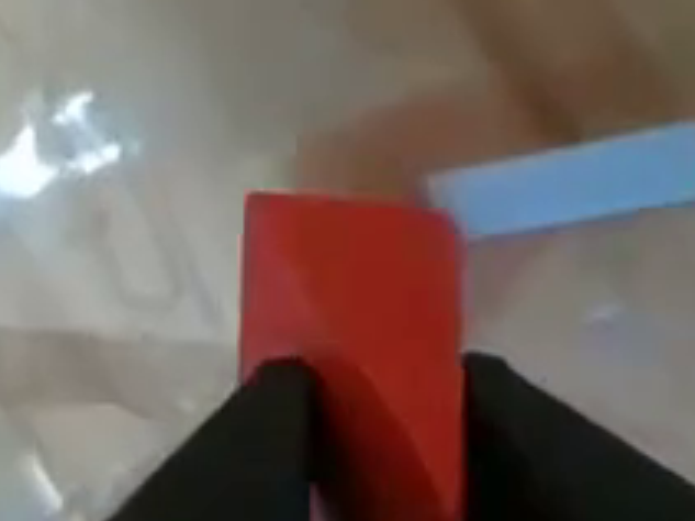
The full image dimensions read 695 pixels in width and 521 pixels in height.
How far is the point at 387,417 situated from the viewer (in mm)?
90

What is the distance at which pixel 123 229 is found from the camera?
150 millimetres

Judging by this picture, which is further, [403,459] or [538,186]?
[538,186]

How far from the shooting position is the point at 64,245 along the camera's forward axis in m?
0.16

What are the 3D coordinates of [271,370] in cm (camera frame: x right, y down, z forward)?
(-0.7, 1.0, 9.7)

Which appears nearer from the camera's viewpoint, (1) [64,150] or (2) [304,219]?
(2) [304,219]

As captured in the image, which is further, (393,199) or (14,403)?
(14,403)

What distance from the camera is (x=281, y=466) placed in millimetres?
78

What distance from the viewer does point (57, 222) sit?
0.15 m

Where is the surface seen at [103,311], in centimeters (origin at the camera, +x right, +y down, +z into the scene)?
(-3.7, 0.8, 15.9)

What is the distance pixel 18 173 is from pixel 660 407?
0.305ft

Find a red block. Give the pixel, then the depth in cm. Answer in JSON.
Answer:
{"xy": [357, 370], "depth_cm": 9.2}

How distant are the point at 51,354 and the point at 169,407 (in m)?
0.02

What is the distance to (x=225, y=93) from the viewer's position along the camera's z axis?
0.13m

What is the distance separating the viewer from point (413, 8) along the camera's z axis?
0.395 feet

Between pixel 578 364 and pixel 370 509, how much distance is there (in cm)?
4.9

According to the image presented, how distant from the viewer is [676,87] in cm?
11.3

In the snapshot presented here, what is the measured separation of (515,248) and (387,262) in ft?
0.12
